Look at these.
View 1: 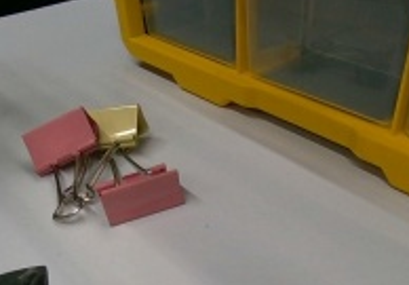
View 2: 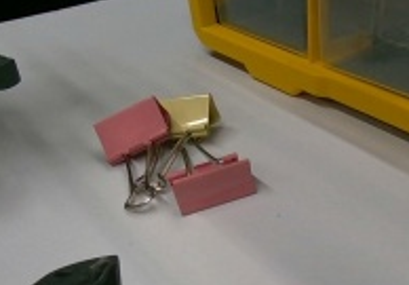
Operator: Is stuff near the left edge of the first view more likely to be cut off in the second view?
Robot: no
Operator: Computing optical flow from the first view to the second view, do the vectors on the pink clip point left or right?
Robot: right
